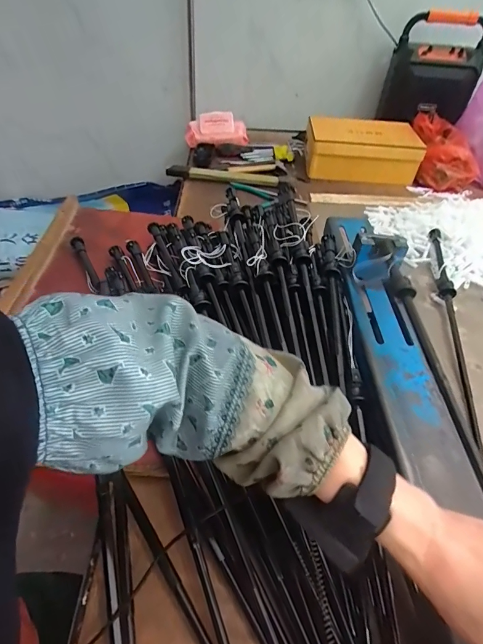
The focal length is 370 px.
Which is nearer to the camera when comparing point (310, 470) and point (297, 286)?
point (310, 470)

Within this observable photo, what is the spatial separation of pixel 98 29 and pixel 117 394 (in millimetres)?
660

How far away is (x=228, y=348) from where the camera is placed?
0.809 feet

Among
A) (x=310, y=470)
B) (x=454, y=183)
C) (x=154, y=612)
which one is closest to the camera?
(x=310, y=470)

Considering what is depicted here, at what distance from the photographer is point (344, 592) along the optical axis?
1.095ft

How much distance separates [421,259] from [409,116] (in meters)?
0.577

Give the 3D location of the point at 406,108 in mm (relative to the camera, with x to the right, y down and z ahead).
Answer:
(470, -608, 1060)

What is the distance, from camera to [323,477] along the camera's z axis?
24.4 cm

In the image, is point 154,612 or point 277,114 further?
point 277,114

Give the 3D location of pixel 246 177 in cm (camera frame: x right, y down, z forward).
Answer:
(1.4, -37.4, 96.3)

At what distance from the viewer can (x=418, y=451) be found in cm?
38.0

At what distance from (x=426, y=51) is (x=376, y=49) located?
0.204 m

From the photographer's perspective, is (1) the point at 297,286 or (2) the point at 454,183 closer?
(1) the point at 297,286

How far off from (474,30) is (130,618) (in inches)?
53.03

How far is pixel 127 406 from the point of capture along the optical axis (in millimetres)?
193

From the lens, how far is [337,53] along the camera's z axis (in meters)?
1.127

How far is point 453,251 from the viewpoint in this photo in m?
0.745

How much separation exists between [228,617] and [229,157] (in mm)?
1037

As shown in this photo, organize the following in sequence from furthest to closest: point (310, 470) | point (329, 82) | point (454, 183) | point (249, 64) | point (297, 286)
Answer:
point (329, 82) > point (249, 64) > point (454, 183) > point (297, 286) > point (310, 470)

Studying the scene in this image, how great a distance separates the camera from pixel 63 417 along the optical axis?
0.600 ft

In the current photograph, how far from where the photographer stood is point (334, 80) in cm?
118.4

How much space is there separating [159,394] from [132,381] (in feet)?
0.053

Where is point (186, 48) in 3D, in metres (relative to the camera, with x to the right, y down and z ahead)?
(-0.143, -0.718, 0.978)
